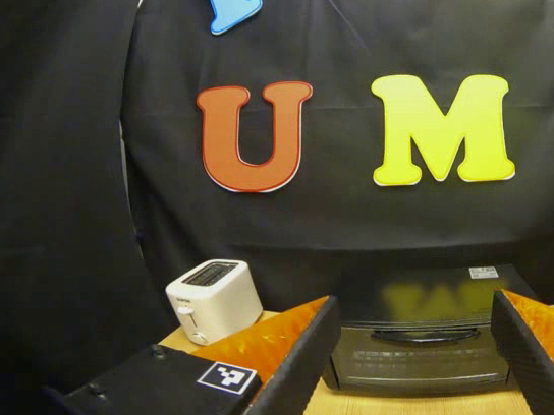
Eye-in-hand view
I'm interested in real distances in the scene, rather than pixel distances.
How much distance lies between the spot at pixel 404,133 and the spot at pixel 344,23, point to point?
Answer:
34.6 centimeters
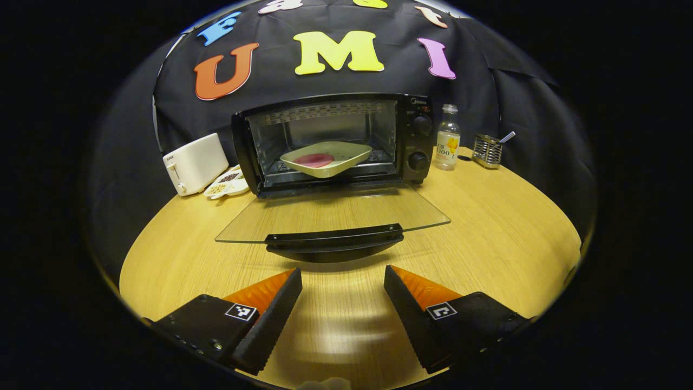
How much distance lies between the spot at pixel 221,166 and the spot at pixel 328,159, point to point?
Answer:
40.3 centimeters
